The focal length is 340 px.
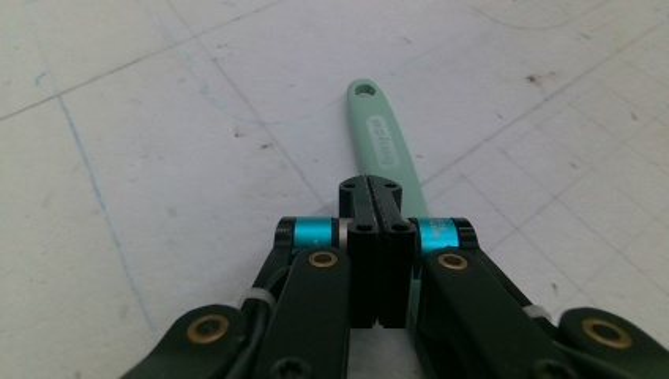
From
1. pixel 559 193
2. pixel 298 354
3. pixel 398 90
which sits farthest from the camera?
pixel 398 90

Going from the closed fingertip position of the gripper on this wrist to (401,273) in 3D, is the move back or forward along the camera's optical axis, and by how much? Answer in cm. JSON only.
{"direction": "back", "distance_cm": 3.8}

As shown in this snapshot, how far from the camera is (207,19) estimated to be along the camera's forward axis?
0.173 metres

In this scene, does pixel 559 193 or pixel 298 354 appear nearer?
pixel 298 354

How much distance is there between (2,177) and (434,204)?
0.158 metres

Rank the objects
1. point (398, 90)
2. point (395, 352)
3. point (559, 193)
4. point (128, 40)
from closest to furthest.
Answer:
1. point (395, 352)
2. point (559, 193)
3. point (398, 90)
4. point (128, 40)

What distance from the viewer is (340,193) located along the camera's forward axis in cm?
9.2

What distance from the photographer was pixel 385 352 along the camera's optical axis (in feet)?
0.293

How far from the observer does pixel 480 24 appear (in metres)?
0.164

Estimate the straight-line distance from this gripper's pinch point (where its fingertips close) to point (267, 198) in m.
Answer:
0.034

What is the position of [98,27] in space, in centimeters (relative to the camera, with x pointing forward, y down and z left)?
(17.3, -8.2, 12.0)

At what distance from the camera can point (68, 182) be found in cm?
12.6

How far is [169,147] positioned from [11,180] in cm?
5.8

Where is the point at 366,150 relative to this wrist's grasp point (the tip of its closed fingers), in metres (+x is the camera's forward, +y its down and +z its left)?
(0.003, -0.021, -0.001)

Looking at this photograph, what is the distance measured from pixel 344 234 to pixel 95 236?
9.0 centimetres

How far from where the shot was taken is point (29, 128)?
0.139 m

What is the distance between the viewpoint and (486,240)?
10.9cm

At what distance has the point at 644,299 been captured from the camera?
9.9cm

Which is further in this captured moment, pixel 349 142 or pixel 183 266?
pixel 349 142

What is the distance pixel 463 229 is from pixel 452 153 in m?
0.054

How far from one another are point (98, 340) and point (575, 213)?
15.3 centimetres

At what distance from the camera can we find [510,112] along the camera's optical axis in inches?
5.34

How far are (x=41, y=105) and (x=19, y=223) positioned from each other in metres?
0.059

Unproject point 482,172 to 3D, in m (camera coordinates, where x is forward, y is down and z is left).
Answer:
(0.122, -0.006, -0.053)

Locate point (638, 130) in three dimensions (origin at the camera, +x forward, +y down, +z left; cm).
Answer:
(12.9, -2.3, -11.5)

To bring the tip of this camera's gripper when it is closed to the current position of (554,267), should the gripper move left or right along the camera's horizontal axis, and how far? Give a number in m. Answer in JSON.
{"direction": "right", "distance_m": 0.058}
